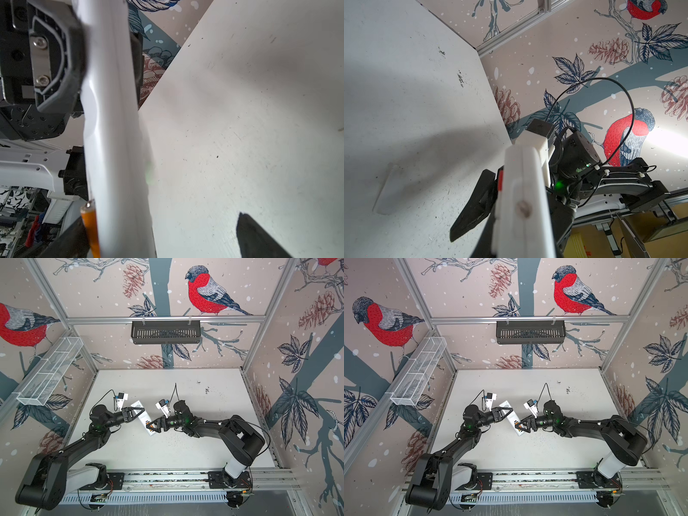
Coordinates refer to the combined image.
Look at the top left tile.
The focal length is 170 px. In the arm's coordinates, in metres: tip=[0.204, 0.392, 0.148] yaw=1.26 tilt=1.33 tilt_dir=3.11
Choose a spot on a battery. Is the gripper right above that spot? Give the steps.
Battery: pixel (90, 228)
Spot straight below the gripper: (163, 222)
Error right in the image ≈ -0.011 m
Error up in the image ≈ -0.007 m
Image right, in the arm's axes = (cos(yaw), sin(yaw)) = (cos(1.26), sin(1.26)) = (0.306, 0.952)
Image up, in the arm's axes = (-sin(yaw), cos(yaw)) = (-0.952, 0.306)
Move = error right × image right + error up × image up = -0.011 × (0.306, 0.952) + (-0.007) × (-0.952, 0.306) = (0.003, -0.013) m
New position = tip + move = (0.204, 0.392) + (0.003, -0.013) = (0.207, 0.379) m
Distance to move = √(0.003² + (-0.013)²) = 0.013 m
Lined up (within 0.02 m)? 0.013 < 0.02, so yes
